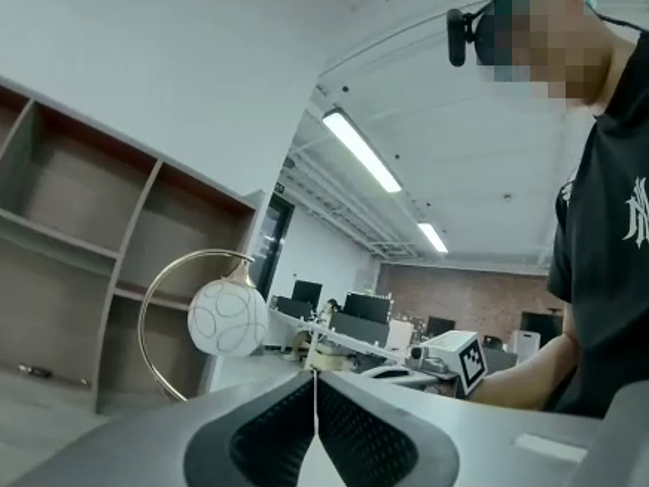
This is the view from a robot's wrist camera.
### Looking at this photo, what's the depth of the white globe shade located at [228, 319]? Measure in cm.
Looks like 30.3 cm.

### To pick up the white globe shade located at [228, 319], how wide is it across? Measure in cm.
Probably around 12.0 cm.

